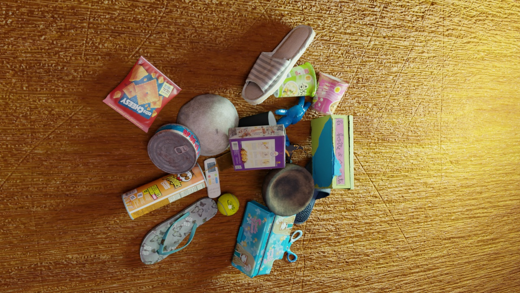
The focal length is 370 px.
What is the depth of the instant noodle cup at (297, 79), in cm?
105.6
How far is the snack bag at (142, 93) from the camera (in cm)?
93.1
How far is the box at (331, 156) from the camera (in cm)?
112.6
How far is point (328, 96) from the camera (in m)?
1.068
